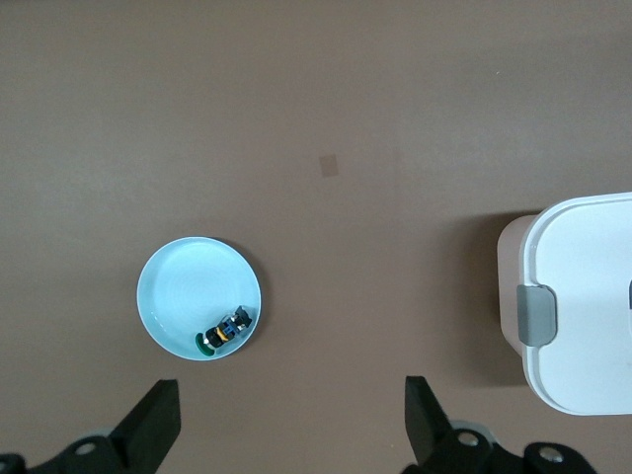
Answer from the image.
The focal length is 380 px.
Let me know the depth of the light-blue plate. Answer in centimeters. Digits only.
57.3

Ignore everything else; how wide is the light-blue plate? Answer in centimeters. Digits only.
18.5

